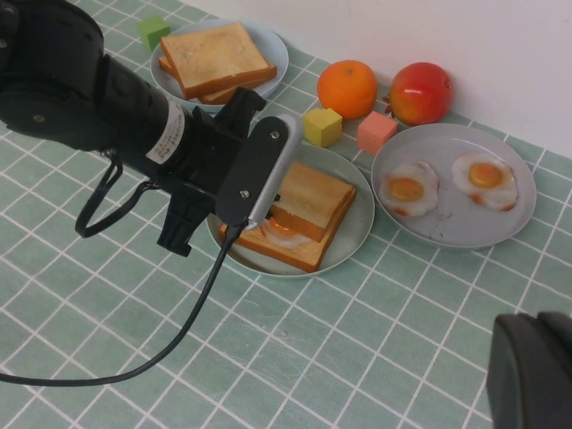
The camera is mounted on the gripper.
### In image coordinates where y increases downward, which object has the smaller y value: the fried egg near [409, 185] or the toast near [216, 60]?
the toast

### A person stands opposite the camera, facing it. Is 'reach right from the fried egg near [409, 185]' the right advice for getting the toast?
yes

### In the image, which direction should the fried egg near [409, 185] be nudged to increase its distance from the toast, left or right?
right

